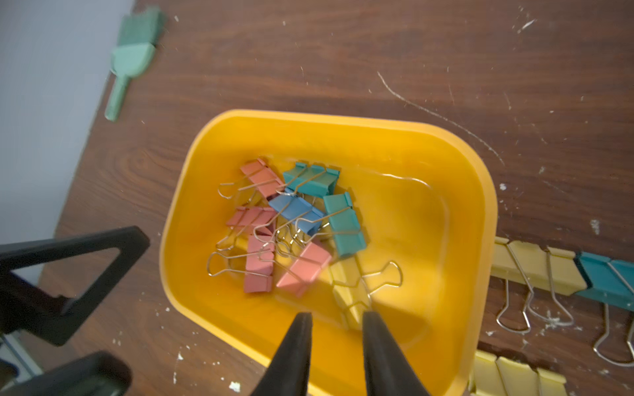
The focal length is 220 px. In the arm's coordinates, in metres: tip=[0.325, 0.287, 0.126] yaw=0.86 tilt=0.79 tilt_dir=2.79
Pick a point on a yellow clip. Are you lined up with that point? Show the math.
Yellow clip: at (349, 291)
Spot straight below the gripper: (367, 295)
Offset right in the picture: about -0.015 m
Offset up in the picture: about 0.002 m
Picture right, in the arm's axes = (cos(yaw), sin(yaw)) = (cos(0.86), sin(0.86)) = (0.652, 0.758)
Picture up, in the arm's axes = (-sin(yaw), cos(yaw)) = (-0.758, 0.652)
Move = offset right * picture right + offset up * picture up = -0.015 * (0.652, 0.758) + 0.002 * (-0.758, 0.652) = (-0.011, -0.010) m
Target = tip + move = (0.325, 0.287) + (-0.011, -0.010) = (0.314, 0.277) m
Length of the move = sqrt((-0.011)^2 + (-0.010)^2) = 0.015 m
Lined up (within 0.02 m)? 0.015 < 0.02, so yes
